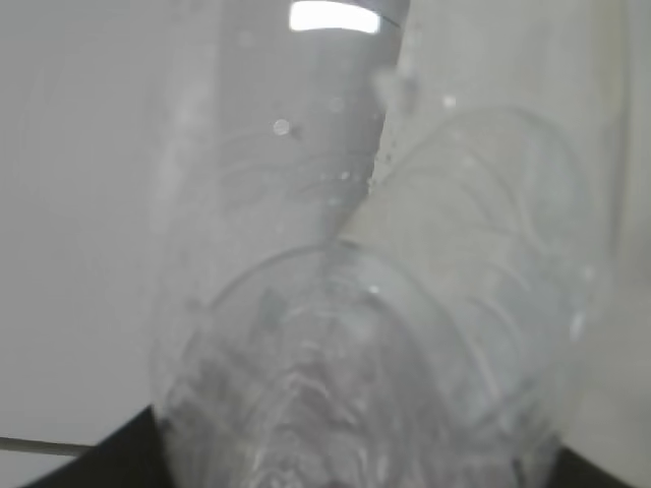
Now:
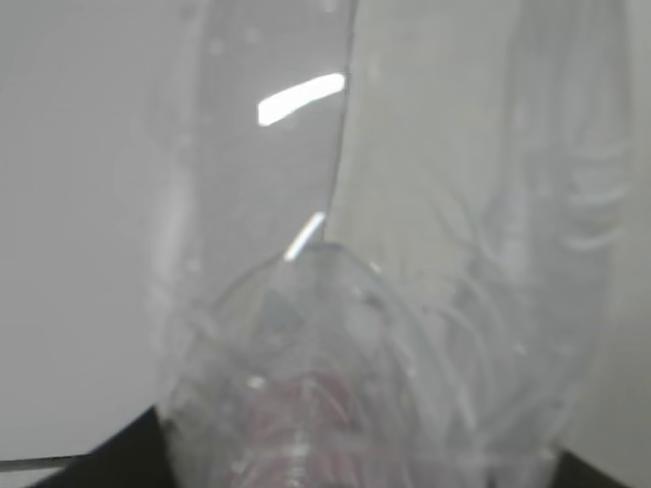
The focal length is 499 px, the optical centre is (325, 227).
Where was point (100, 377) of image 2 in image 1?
out of view
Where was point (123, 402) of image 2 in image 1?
out of view
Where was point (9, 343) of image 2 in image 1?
out of view
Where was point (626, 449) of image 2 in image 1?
out of view
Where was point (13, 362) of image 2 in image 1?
out of view
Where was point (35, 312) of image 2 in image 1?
out of view
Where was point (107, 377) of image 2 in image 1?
out of view
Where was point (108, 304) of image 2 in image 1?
out of view
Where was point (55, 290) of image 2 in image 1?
out of view
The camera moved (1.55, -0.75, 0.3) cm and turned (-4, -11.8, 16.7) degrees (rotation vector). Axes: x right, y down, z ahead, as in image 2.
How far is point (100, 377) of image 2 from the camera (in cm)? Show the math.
Match in image 1: out of view, so can't triangulate
Estimated depth ≈ 32.4 cm
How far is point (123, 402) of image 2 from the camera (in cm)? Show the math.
Match in image 1: out of view, so can't triangulate
Estimated depth ≈ 32.5 cm
